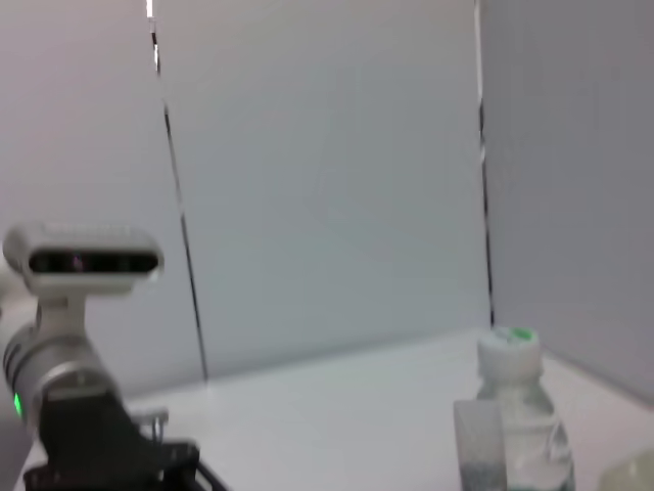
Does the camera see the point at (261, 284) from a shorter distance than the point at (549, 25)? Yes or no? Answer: No
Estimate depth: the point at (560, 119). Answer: 26.6 inches
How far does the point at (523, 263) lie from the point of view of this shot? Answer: 30.9 inches
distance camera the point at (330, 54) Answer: 30.4 inches
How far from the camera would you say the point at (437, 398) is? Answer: 26.7 inches
